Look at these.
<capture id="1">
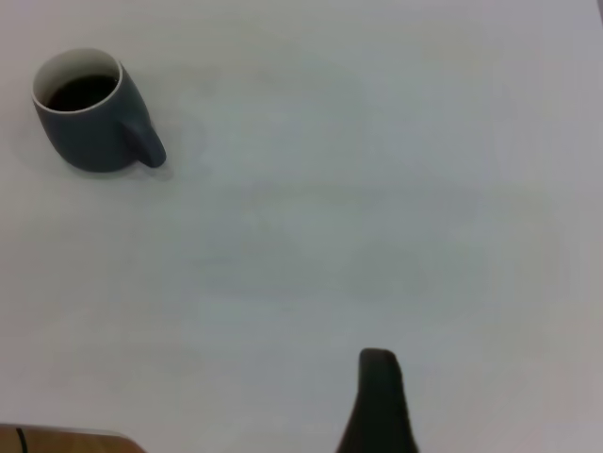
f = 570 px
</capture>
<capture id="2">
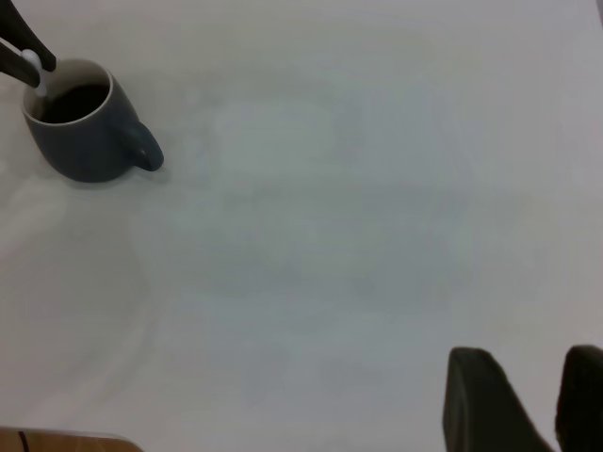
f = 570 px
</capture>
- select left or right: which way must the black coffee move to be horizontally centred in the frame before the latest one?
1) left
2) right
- 2
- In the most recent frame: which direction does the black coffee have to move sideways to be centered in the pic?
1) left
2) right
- 2
